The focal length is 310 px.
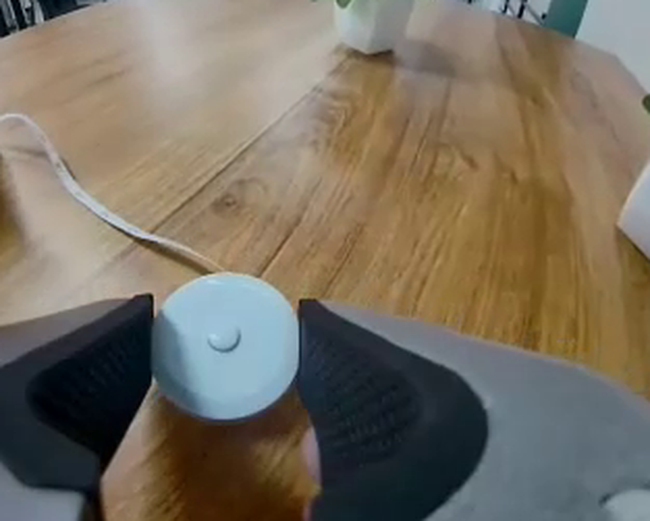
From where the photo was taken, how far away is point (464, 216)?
187 mm

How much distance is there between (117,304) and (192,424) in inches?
2.13

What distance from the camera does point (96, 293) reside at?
0.398ft

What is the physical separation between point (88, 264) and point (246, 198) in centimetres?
9.0

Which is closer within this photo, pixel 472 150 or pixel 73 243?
pixel 73 243

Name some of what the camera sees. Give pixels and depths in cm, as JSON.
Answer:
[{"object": "tape measure", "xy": [225, 345], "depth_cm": 10.0}]

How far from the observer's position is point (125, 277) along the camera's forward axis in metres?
0.129

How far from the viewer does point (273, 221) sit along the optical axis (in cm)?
16.3

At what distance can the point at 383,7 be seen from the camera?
0.816 ft

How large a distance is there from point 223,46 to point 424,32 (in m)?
0.290

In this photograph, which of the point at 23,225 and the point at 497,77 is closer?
the point at 23,225

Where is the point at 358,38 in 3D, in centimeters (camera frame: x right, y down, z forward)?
(4.9, -22.5, 28.4)

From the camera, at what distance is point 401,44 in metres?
0.333

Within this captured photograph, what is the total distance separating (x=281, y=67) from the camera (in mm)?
259

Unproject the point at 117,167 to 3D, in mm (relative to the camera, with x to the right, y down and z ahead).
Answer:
(-127, -52, 161)

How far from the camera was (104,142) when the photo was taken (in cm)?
16.9

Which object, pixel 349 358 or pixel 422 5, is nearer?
pixel 349 358

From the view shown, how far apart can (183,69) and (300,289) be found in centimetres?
24.2
